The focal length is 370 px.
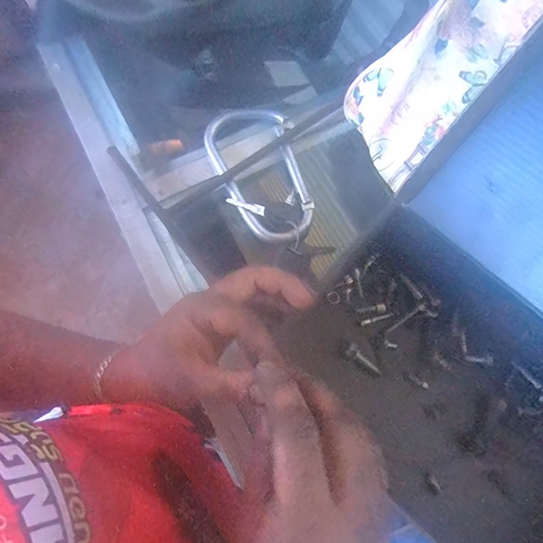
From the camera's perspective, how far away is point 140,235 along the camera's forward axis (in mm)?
358

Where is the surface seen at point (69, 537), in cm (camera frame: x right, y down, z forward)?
(-12.1, 15.9, 22.3)

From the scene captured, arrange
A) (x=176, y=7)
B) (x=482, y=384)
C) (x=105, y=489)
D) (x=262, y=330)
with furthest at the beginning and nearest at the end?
(x=176, y=7), (x=482, y=384), (x=105, y=489), (x=262, y=330)

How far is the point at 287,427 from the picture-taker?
0.176 meters

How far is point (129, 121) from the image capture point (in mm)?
405

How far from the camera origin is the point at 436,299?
33.7cm

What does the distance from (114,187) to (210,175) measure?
95 millimetres

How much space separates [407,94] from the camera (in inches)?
12.12

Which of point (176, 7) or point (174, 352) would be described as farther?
point (176, 7)

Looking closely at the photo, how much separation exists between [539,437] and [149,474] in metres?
0.332

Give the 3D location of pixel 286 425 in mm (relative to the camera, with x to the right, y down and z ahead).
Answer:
(7, 73, 177)

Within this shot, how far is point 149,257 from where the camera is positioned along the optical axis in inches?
13.86

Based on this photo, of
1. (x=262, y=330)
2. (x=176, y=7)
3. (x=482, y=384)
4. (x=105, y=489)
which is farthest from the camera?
(x=176, y=7)

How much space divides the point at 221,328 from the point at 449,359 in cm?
21.2

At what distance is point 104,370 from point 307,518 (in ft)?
0.607

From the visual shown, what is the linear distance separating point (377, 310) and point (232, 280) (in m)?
0.143

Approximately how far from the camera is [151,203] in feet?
1.209

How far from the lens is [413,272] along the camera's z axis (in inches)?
13.41

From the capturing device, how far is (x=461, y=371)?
32.4cm

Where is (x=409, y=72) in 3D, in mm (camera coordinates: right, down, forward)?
(110, -158, 295)

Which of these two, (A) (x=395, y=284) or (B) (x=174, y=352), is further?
(A) (x=395, y=284)

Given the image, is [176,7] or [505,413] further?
[176,7]

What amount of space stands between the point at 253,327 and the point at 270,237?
0.412 ft
